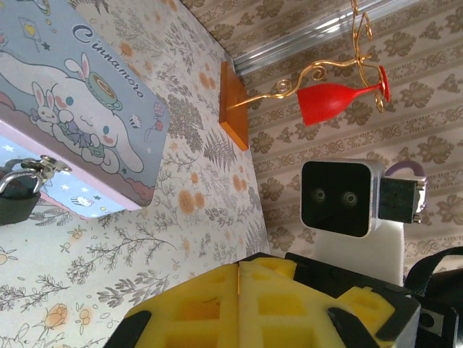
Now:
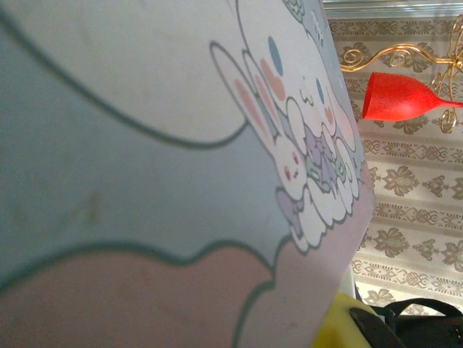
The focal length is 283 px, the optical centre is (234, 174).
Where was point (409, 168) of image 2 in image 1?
[375, 152]
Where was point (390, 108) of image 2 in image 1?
[320, 110]
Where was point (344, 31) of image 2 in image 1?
[280, 69]
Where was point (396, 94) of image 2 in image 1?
[319, 99]
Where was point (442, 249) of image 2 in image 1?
[436, 210]
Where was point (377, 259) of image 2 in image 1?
hidden
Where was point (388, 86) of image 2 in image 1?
[311, 96]
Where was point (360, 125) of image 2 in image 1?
[322, 132]
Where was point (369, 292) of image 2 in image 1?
hidden
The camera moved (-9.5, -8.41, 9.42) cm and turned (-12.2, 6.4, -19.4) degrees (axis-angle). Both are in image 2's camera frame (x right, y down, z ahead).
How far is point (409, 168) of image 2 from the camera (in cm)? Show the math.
In image 1: (375, 152)
Lens distortion: small
With the camera's turn undone = (375, 152) rotated by (12.2, -6.4, 19.4) degrees = (350, 136)
Parallax in x = 350 − 409 = -59 px
Pixels from centre = 350 − 234 = 116 px
Depth = (focal length × move right − pixels from centre × move ahead) ÷ parallax = (283 × (-9.5) − 116 × 9.42) ÷ (-59) = (-2688.5 − 1092.72) ÷ (-59) = -3781.22 ÷ (-59) = 64.1 cm
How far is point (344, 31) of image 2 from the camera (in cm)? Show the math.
In image 1: (280, 69)
Lens distortion: small
With the camera's turn undone = (280, 69) rotated by (12.2, -6.4, 19.4) degrees = (297, 16)
Parallax in x = 297 − 344 = -47 px
Pixels from centre = 297 − 234 = 63 px
Depth = (focal length × move right − pixels from centre × move ahead) ÷ parallax = (283 × (-9.5) − 63 × 9.42) ÷ (-47) = (-2688.5 − 593.46) ÷ (-47) = -3281.96 ÷ (-47) = 69.8 cm
